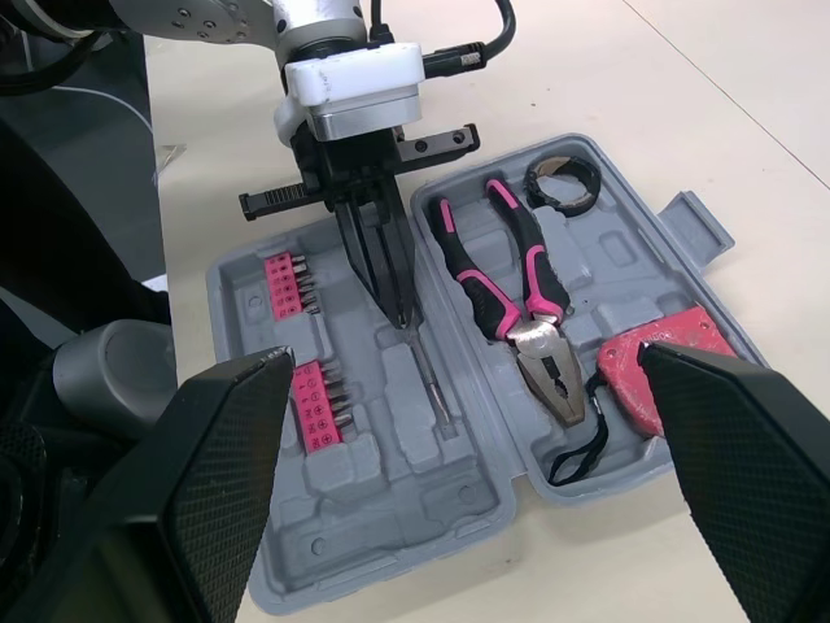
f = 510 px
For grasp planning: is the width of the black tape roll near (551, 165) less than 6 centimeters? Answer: Yes
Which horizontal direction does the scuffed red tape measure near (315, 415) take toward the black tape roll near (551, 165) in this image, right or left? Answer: Right
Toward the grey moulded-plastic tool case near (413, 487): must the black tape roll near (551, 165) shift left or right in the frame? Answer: Left
